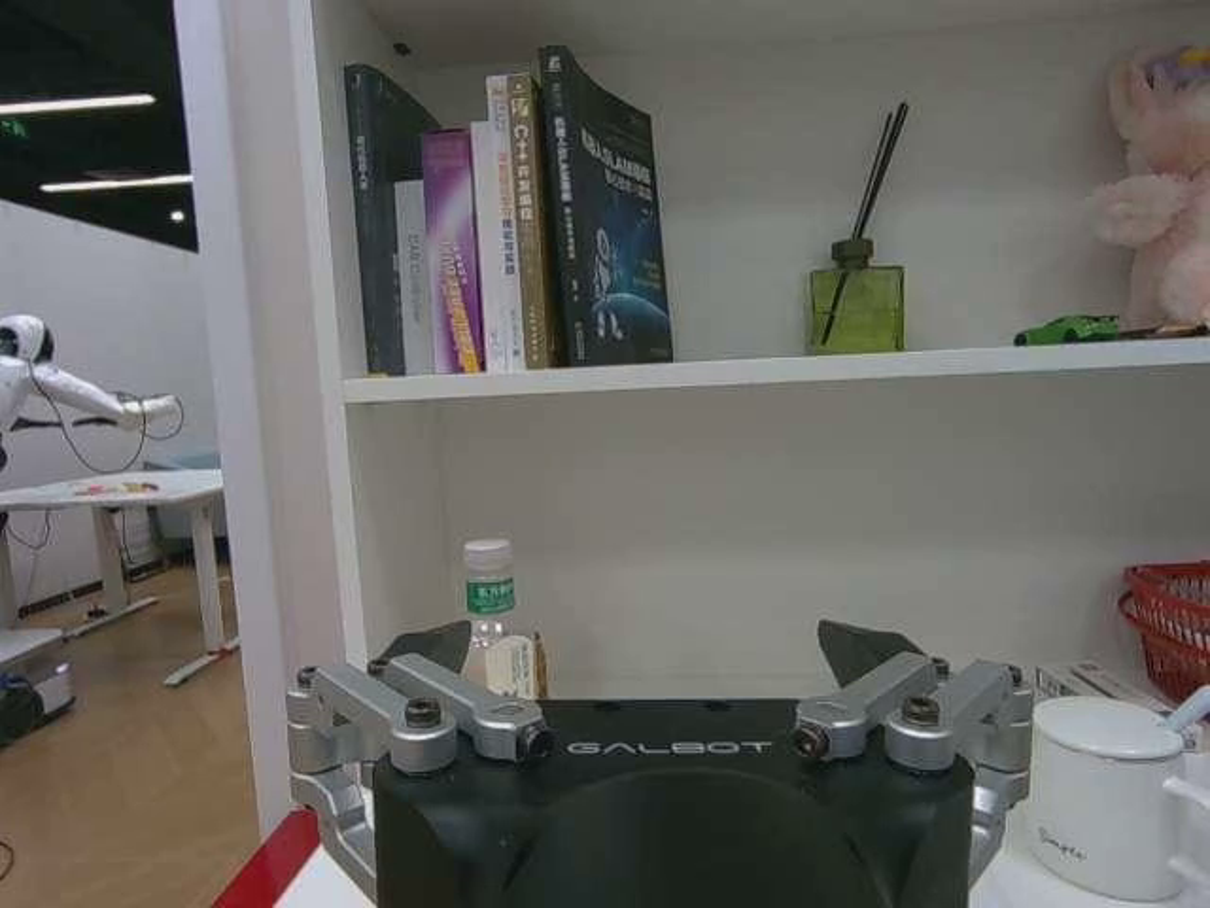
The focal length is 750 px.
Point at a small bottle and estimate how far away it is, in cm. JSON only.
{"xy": [866, 320], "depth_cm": 74.8}
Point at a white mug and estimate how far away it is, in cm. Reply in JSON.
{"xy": [1106, 774], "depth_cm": 45.5}
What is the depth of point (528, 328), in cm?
60.9
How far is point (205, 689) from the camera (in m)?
2.858
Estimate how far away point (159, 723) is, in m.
2.571
